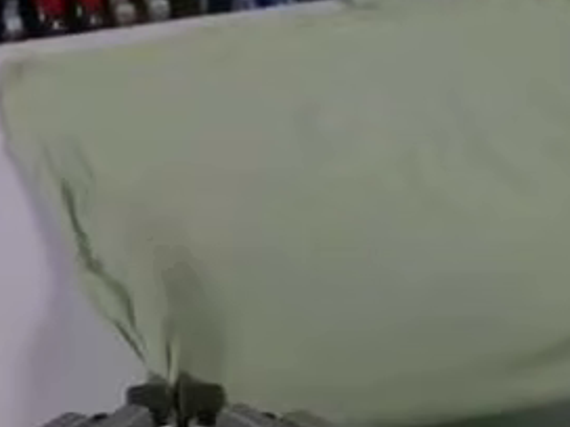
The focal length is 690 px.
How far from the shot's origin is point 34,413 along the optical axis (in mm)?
289

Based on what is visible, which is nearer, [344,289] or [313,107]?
[344,289]

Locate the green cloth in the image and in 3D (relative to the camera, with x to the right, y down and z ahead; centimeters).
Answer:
(447, 187), at (9.4, -1.6, 44.4)

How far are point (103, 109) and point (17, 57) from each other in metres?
0.140

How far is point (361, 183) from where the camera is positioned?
0.447 metres

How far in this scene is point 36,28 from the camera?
4.281ft

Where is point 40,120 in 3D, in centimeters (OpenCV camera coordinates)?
(-18.2, -7.0, 49.1)

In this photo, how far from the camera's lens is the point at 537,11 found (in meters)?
0.682

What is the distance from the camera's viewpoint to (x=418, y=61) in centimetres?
59.9

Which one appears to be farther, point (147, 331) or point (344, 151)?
point (344, 151)

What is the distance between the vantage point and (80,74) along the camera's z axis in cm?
55.6

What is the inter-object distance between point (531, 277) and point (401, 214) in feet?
0.283

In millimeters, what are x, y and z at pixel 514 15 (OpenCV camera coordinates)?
(200, -178, 675)

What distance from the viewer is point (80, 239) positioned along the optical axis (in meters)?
0.378

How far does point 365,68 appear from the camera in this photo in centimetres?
58.6

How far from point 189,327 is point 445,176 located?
202 mm

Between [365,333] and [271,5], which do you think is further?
[271,5]

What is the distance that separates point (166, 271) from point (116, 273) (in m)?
0.027
